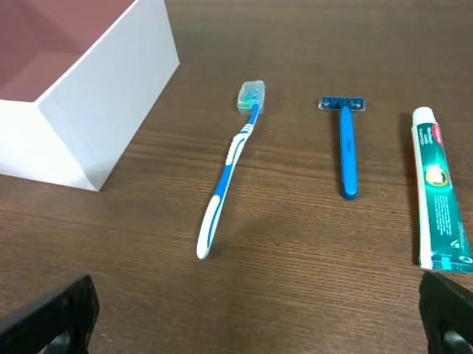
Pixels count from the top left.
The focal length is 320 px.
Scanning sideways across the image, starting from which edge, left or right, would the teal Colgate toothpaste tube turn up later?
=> left
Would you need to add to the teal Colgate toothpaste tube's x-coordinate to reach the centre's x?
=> no
